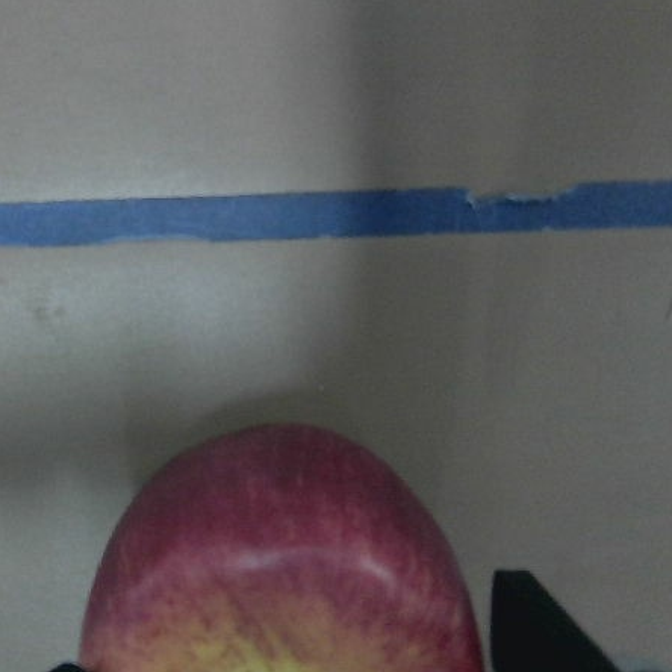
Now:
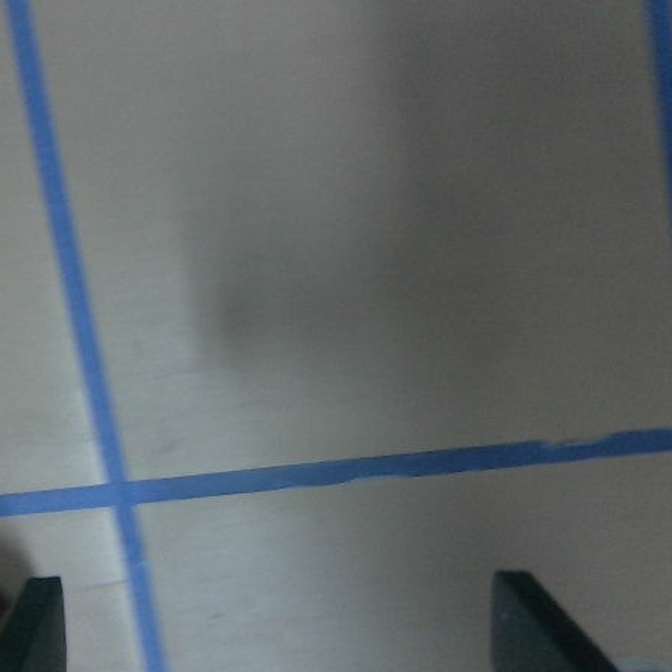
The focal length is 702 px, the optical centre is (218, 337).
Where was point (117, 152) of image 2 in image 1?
out of view
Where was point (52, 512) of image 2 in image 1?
out of view
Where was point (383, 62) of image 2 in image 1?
out of view
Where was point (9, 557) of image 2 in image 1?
out of view
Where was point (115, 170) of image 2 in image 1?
out of view
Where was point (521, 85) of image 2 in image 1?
out of view
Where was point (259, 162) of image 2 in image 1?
out of view
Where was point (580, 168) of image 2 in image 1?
out of view
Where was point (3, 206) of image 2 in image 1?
out of view
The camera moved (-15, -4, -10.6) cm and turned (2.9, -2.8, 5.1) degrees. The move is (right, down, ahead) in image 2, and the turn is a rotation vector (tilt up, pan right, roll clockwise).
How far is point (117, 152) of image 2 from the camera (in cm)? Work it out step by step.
Match in image 1: out of view, so can't triangulate
Estimated depth ≈ 26.2 cm
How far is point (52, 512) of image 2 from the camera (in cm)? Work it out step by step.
Match in image 1: out of view, so can't triangulate
Estimated depth ≈ 28.7 cm
